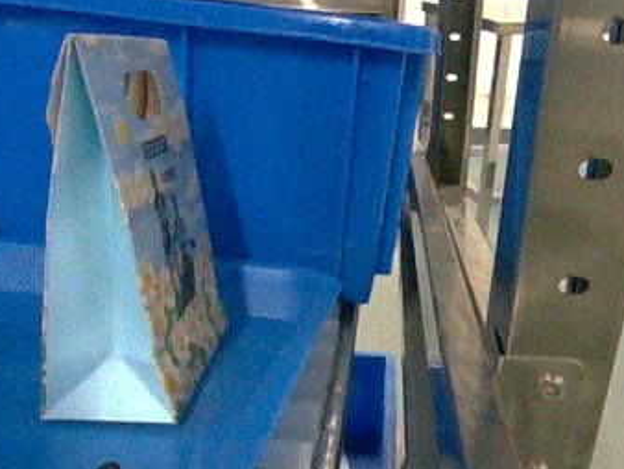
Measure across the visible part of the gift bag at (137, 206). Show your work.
Physical span ≈ 16.8 cm
Endpoints: (132, 422), (142, 40)
Span in the image = √((142 - 132)² + (422 - 40)²) = 382 px
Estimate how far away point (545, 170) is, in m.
0.28
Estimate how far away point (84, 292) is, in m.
0.29
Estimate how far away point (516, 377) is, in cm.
32.1
